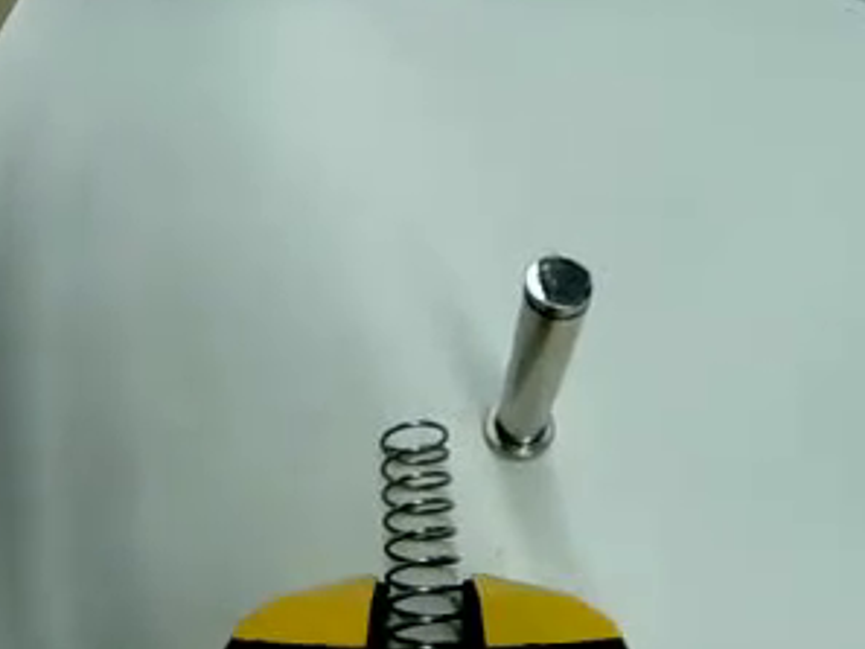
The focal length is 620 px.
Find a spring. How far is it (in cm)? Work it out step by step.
Location: (415, 446)
Edge pixels: (386, 541), (456, 537)
Apparent size = sqrt((456 - 386)^2 + (541 - 537)^2) = 70 px
Physical size: about 1.5 cm
Distance from the camera = focal length * physical size / apparent size = 620 * 1.5 / 70 = 13.3 cm
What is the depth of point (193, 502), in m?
0.132
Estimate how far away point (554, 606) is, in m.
0.090
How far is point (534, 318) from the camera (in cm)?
10.1
